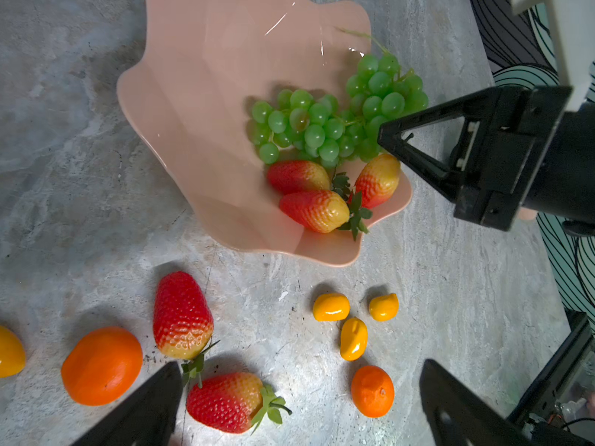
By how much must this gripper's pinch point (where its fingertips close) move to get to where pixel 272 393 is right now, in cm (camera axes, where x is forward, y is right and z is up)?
(11.2, -2.2, -8.1)

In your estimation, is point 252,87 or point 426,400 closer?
point 426,400

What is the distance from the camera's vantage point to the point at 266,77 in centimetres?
25.7

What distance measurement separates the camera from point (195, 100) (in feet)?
0.698

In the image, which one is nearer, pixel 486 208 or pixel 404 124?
pixel 486 208

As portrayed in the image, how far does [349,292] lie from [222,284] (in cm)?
13.5

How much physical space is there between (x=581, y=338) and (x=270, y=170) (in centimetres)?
66.5

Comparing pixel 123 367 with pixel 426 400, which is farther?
pixel 123 367

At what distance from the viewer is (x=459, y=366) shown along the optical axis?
12.73 inches

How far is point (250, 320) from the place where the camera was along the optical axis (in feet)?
0.740

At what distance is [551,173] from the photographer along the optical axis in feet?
0.430

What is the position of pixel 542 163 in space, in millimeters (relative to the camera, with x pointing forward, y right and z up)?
(133, 133, 30)

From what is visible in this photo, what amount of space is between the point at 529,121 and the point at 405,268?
0.687 ft

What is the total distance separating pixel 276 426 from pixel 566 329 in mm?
566

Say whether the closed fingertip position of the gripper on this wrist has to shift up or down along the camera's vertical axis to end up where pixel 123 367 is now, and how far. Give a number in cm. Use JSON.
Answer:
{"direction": "down", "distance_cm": 3.5}

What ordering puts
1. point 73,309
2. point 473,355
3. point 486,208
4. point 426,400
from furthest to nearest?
point 473,355 > point 73,309 > point 486,208 > point 426,400

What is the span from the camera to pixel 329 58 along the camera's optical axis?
0.266 meters

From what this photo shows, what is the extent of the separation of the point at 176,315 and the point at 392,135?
208mm

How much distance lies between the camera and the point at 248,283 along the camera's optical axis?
23.0 cm

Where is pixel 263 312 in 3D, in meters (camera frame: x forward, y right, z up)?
(0.231, -0.031, -0.078)

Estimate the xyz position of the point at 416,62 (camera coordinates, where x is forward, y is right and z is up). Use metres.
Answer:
(0.379, 0.180, 0.227)

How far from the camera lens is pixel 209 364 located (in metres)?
0.208

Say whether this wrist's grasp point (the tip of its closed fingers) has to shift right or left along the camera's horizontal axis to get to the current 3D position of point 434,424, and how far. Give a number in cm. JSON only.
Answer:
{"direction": "right", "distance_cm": 4.5}

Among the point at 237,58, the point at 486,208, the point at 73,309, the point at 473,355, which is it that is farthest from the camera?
the point at 473,355

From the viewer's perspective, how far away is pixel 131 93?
15.5 centimetres

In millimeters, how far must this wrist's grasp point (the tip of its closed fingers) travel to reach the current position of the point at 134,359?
136

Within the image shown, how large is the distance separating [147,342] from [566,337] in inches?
26.50
